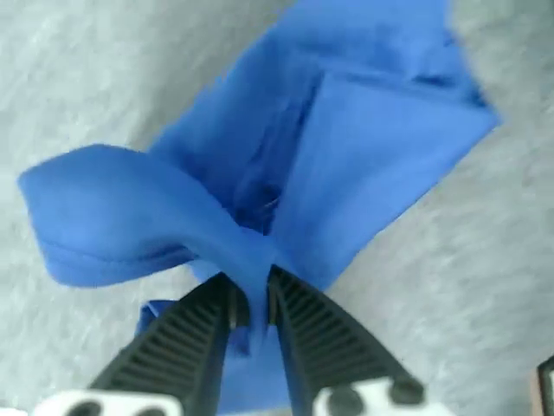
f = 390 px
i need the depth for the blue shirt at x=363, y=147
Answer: About 7.7 inches from the camera.
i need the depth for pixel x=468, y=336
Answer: About 9.5 inches from the camera.
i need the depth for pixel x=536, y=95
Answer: About 8.6 inches from the camera.
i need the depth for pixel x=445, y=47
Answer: About 8.2 inches from the camera.
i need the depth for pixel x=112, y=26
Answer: About 8.7 inches from the camera.
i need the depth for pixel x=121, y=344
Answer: About 9.9 inches from the camera.
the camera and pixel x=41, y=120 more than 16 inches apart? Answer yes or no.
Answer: No.
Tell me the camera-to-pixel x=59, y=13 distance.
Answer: Somewhere near 8.7 inches.
